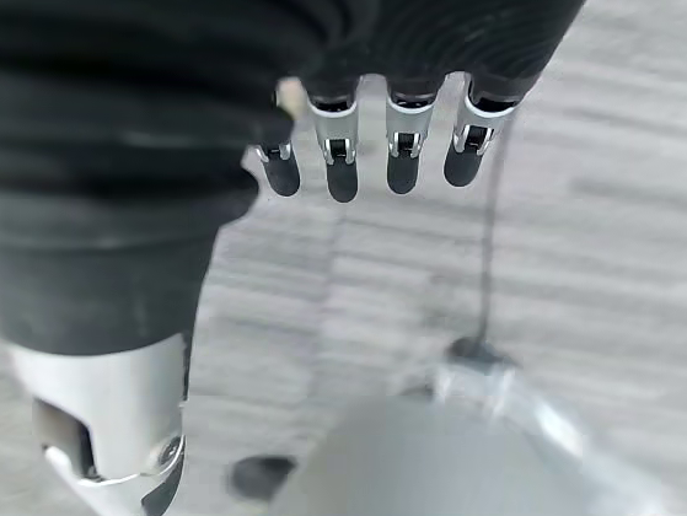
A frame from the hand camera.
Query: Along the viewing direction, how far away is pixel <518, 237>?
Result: 540 millimetres.
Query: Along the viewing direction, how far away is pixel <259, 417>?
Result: 539 millimetres.
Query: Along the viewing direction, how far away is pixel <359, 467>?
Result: 246 millimetres.
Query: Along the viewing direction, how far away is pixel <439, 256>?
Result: 543 millimetres.
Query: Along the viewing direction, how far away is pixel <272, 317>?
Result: 545 millimetres.
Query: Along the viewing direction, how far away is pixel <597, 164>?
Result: 538 millimetres.
